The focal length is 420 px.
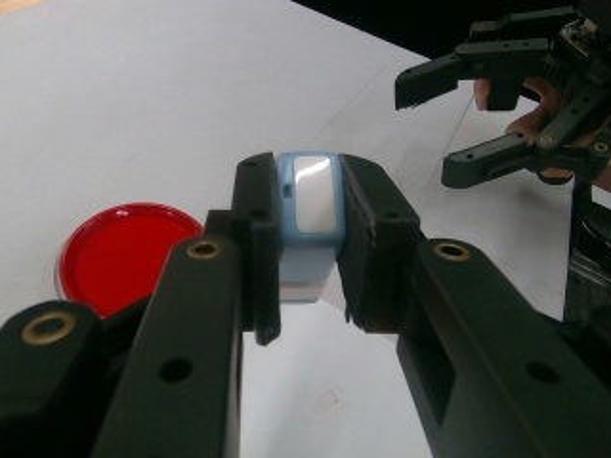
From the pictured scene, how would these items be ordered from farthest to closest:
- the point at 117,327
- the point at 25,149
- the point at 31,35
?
the point at 31,35, the point at 25,149, the point at 117,327

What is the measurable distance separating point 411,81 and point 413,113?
0.135 meters

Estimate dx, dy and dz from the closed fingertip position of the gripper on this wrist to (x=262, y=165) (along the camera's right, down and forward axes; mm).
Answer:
(-9, -12, 1)

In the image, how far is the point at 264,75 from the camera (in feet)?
1.216

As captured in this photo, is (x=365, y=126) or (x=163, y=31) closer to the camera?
(x=365, y=126)

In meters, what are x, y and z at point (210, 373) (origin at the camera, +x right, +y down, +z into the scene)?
(-0.012, 0.018, 0.052)

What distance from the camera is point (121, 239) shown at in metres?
0.211

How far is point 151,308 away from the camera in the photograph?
0.062 metres

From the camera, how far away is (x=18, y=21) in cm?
33.6

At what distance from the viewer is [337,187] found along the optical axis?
106mm

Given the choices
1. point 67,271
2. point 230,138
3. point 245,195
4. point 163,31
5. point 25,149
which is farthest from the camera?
point 163,31

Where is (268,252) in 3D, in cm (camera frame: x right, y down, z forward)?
(-0.8, 0.5, 8.5)

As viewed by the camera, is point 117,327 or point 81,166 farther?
point 81,166

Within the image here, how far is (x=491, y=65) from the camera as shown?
251 millimetres

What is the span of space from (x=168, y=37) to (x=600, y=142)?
1.136 ft

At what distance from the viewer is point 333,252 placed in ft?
0.344

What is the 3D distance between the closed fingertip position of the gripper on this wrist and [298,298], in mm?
34

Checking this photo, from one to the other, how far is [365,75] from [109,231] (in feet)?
0.980

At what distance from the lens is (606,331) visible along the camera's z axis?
65 millimetres

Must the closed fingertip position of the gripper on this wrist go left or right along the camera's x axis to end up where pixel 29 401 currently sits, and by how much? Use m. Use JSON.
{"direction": "left", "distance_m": 0.030}

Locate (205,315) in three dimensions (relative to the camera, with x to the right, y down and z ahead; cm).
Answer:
(-1.5, 1.3, 6.1)

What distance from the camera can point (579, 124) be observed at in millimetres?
213

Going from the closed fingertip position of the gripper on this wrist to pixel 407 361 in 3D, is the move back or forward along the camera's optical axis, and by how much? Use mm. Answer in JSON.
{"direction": "back", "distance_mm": 23}

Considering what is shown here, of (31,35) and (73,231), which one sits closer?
(73,231)

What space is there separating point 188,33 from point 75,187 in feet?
0.726

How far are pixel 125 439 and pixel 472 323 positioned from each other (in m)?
0.048

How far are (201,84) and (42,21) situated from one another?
0.156m
